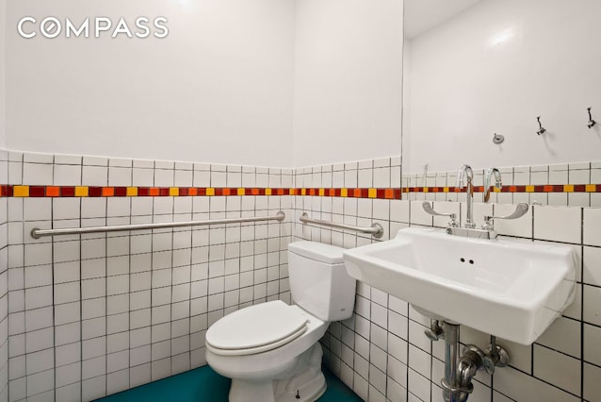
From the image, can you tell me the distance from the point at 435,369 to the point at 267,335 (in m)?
0.70

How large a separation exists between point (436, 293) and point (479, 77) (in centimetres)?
87

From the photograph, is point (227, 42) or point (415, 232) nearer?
point (415, 232)

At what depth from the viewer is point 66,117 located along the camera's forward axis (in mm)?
1227

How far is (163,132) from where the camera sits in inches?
57.0

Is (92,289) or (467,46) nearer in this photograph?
(467,46)

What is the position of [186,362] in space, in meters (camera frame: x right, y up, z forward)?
(-0.67, -0.95, 1.53)

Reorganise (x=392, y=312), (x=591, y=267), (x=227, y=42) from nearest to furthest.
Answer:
(x=591, y=267)
(x=392, y=312)
(x=227, y=42)

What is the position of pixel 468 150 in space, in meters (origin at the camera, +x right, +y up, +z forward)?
(0.66, 0.20, 1.01)

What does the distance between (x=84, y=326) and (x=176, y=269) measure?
47 cm

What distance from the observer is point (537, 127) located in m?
0.84

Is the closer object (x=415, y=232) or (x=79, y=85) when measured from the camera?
(x=415, y=232)

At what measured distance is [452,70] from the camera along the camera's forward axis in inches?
42.6

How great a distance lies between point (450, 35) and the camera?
1.08m

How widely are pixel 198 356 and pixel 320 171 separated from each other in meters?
1.35

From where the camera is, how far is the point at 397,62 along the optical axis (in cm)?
122

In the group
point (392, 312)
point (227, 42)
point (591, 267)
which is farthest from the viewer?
point (227, 42)

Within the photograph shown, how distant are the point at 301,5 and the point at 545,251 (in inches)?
78.5

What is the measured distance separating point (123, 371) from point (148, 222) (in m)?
0.79

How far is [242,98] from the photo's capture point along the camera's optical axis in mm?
1691

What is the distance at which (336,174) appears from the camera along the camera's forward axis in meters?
1.54

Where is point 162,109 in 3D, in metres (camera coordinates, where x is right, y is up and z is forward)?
(-0.77, 0.51, 1.44)

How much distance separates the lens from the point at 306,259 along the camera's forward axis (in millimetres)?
1412
